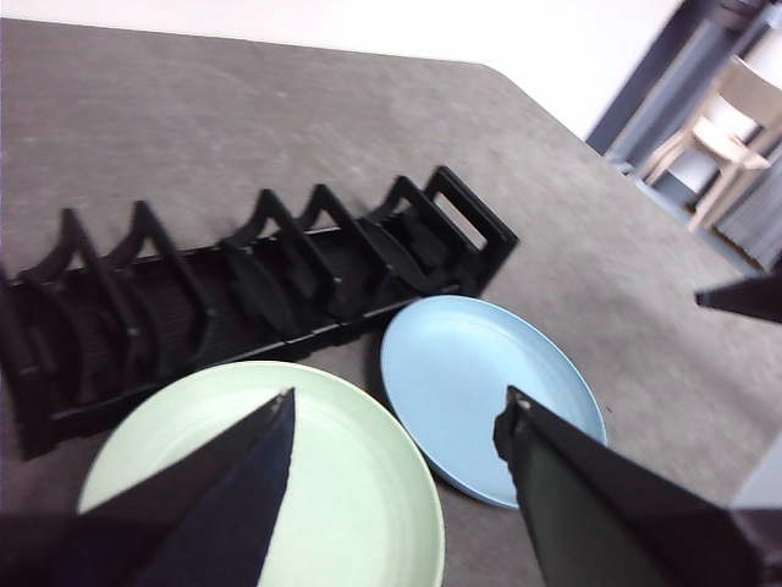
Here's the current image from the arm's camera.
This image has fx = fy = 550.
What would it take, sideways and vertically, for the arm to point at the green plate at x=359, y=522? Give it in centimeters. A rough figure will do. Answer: Approximately 3 cm left and 18 cm down.
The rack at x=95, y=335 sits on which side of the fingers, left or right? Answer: Left, that's it.
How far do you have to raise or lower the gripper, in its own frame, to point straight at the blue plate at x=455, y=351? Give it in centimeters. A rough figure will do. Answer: The gripper's vertical error to the blue plate at x=455, y=351, expressed in its own frame, is 15 cm down.
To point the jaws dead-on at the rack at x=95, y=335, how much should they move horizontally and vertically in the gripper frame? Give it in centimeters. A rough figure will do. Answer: To line the gripper up with the rack at x=95, y=335 in its own frame, it should move 19 cm left and 8 cm down.
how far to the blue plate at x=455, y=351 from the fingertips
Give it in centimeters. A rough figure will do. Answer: The fingertips are 36 cm from the blue plate at x=455, y=351.
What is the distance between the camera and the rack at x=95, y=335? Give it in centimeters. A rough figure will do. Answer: Roughly 35 cm.
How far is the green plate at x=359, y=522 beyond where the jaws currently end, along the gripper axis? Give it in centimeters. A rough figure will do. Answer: That'd be 16 cm.
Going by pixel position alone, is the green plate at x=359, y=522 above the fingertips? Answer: No.
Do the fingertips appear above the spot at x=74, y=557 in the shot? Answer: Yes.
